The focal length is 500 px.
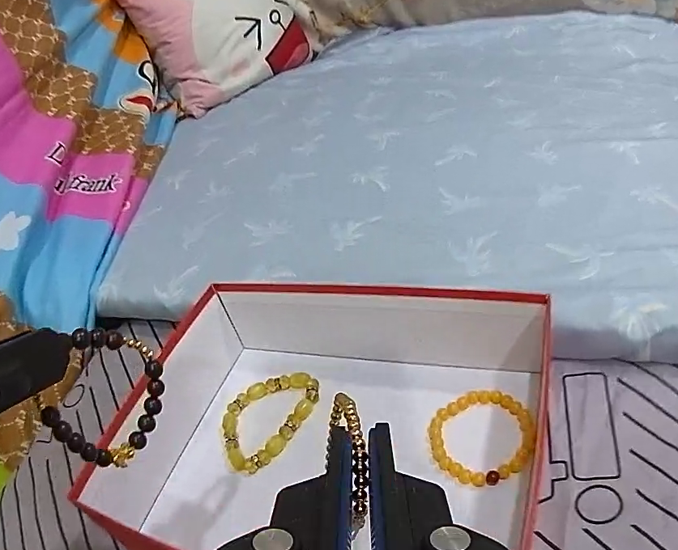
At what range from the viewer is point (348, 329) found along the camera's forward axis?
0.33 metres

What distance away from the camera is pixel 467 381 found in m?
0.31

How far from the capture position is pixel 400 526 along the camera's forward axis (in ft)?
0.26

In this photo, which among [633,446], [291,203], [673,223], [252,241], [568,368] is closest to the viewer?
[633,446]

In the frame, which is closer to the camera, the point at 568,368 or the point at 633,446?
the point at 633,446

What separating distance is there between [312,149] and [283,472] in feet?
1.29

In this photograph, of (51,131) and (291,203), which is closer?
(291,203)

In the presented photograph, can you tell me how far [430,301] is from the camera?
29.5cm

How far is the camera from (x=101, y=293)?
44.2 centimetres

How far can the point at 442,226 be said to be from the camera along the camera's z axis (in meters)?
0.40

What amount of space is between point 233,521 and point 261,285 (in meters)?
0.15

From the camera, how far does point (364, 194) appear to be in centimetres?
46.1

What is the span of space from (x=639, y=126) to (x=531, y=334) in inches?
14.42

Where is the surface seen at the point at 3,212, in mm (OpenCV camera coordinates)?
(-377, -79, 472)

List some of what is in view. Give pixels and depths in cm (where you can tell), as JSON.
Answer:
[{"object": "red box", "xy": [530, 505], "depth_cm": 17.4}, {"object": "bracelet", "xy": [108, 399]}]

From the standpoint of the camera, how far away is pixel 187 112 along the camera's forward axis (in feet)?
2.69

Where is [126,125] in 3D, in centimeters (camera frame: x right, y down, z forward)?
(-29.9, -21.5, 64.5)

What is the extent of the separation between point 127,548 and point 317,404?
0.16 meters
